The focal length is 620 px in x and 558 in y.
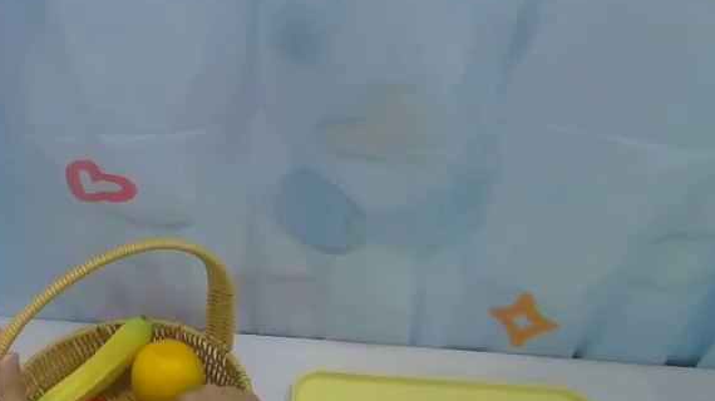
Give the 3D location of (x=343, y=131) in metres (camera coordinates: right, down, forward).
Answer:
(-0.014, -0.067, 0.559)

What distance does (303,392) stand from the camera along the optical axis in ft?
2.19

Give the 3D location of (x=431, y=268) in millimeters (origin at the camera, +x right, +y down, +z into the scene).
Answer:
(74, 80, 672)

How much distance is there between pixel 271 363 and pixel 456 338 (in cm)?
21.9

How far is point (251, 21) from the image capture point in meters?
0.50

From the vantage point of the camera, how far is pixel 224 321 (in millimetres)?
591

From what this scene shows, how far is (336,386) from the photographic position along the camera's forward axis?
681 mm

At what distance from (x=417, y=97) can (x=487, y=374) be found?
37.6cm

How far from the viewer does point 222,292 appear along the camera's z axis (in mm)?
563

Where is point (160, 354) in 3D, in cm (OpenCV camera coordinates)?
(-19.3, 17.2, 58.4)

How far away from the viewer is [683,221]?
0.61 meters

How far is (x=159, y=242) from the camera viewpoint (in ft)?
1.51

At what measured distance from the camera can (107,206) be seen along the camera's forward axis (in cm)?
59.3

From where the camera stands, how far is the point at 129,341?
60.9 centimetres
